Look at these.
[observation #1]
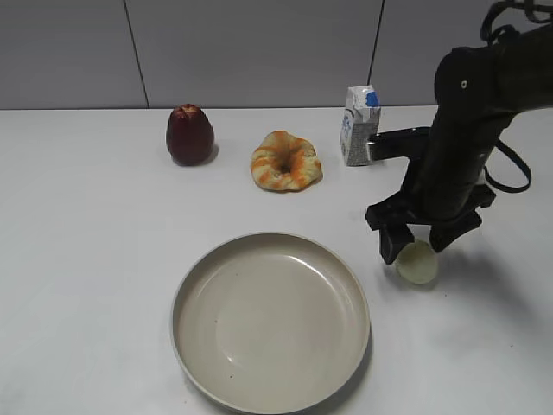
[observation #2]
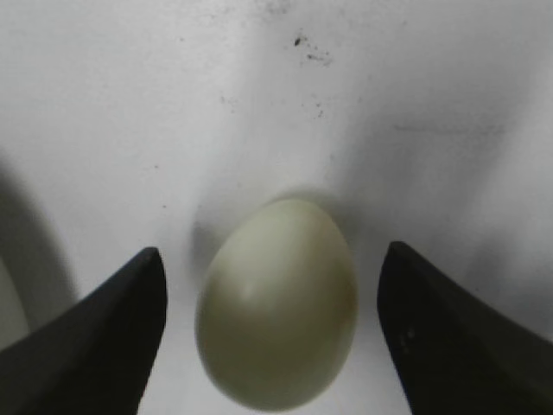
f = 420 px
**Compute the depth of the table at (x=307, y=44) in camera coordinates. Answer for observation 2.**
~0.113m.

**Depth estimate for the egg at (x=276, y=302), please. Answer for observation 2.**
~0.106m.

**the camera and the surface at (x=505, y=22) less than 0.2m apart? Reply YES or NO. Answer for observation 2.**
YES.

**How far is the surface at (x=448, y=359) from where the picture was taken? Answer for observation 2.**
~0.082m.

